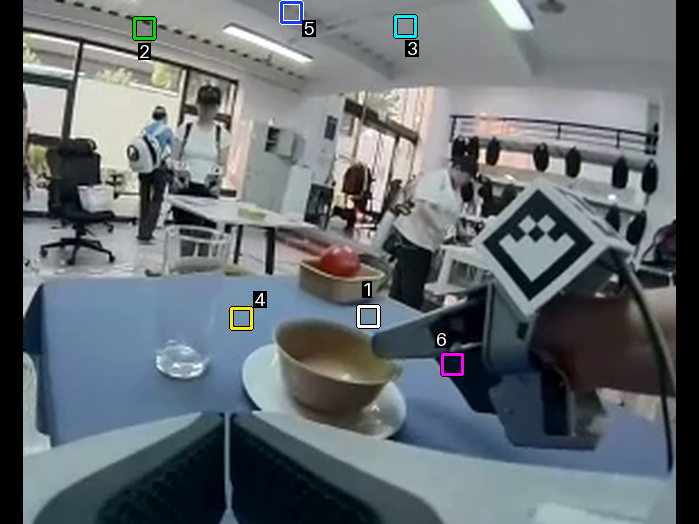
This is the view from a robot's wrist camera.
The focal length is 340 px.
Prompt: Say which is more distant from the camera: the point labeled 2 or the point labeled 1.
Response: the point labeled 2

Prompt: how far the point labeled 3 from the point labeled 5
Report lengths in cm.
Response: 124 centimetres

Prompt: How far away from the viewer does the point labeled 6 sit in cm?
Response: 28 centimetres

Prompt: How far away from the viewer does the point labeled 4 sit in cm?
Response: 43 centimetres

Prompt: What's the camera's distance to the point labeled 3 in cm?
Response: 342 centimetres

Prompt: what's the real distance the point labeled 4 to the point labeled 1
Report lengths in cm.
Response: 22 centimetres

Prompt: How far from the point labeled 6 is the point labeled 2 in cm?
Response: 524 centimetres

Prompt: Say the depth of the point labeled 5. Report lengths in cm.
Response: 325 centimetres

